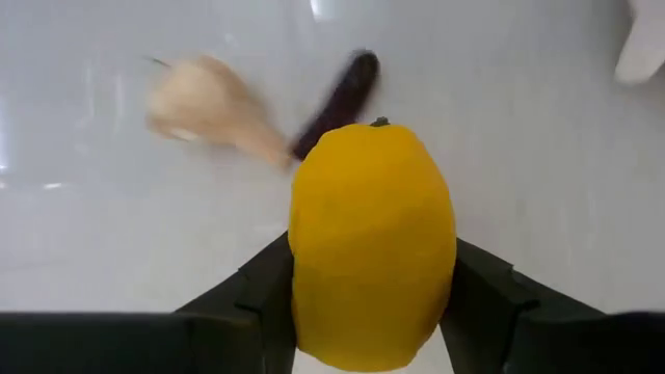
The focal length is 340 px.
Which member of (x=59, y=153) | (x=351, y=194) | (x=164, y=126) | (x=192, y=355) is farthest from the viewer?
(x=59, y=153)

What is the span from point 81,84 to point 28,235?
0.091m

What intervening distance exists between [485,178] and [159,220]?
0.555ft

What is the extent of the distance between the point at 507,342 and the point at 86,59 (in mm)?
236

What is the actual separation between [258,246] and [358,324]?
0.105m

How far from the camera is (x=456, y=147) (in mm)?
161

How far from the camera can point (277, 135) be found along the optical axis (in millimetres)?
167

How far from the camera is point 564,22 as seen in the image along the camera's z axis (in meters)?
0.156

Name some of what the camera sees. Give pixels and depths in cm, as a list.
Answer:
- tiny eggplant (338, 99): 15.2 cm
- yellow rounded fruit (372, 244): 7.6 cm
- pale bulb (208, 104): 14.0 cm

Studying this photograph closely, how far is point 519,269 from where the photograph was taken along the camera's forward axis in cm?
15.7

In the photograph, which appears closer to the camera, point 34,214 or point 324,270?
point 324,270

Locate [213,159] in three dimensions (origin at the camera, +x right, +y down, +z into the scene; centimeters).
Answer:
(-6.4, -1.6, 17.7)

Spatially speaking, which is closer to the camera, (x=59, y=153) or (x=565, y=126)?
(x=565, y=126)

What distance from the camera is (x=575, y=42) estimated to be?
0.509 ft

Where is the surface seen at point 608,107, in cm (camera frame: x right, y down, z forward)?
(12.5, -3.8, 15.3)

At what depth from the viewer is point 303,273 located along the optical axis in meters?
0.079

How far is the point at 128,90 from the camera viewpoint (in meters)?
0.184

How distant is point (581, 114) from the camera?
6.08 inches
